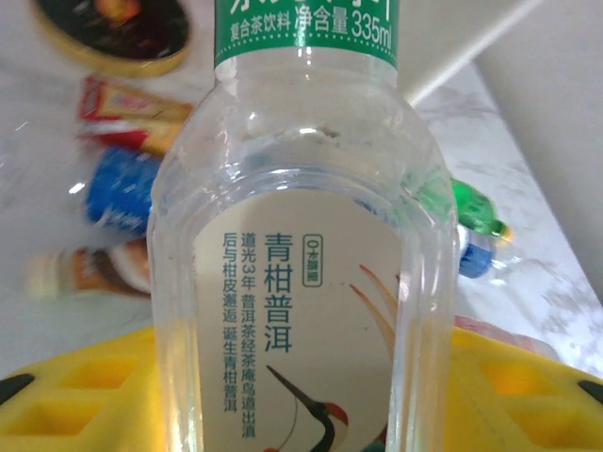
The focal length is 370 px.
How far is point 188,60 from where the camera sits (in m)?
0.42

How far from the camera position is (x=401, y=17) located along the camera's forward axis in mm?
293

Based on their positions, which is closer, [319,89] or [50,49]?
[319,89]

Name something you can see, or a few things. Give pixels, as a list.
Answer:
- green band [303, 40]

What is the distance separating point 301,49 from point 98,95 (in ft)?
0.95

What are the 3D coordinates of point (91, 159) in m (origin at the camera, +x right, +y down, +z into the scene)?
(-0.186, -0.058, 0.327)

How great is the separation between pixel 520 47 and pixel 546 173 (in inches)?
10.03

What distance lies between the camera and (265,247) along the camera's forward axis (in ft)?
0.18

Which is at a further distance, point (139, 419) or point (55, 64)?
point (55, 64)

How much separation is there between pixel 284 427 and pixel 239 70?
0.194ft

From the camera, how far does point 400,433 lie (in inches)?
2.41

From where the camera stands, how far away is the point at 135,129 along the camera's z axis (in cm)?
30.2

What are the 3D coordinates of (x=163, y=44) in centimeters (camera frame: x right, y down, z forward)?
(-14.5, -19.1, 38.8)

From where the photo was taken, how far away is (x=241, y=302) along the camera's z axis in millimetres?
54

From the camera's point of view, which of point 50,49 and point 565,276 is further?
point 565,276

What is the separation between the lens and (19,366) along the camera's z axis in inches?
9.82

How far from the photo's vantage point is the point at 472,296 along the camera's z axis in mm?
471

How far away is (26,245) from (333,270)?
0.31 metres
